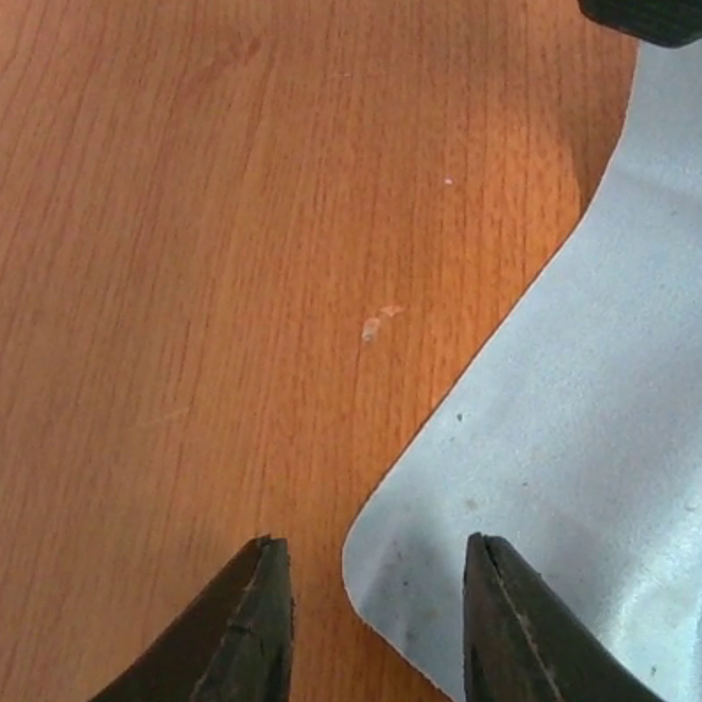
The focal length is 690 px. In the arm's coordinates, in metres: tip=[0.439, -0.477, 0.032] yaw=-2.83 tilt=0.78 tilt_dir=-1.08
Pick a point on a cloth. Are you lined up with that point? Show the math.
Cloth: at (692, 424)
Spot straight below the gripper: (394, 579)
Offset right in the image ≈ 0.048 m
Offset up in the image ≈ 0.022 m
Image right, in the arm's axes = (cos(yaw), sin(yaw)) = (cos(-2.83), sin(-2.83)) = (-0.952, -0.307)
Image up, in the arm's axes = (-sin(yaw), cos(yaw)) = (0.307, -0.952)
Move = offset right × image right + offset up × image up = 0.048 × (-0.952, -0.307) + 0.022 × (0.307, -0.952) = (-0.039, -0.036) m
New position = tip + move = (0.439, -0.477) + (-0.039, -0.036) = (0.400, -0.513) m
Distance to move = √((-0.039)² + (-0.036)²) = 0.053 m
Lined up (within 0.02 m)? 0.053 ≥ 0.02, so no
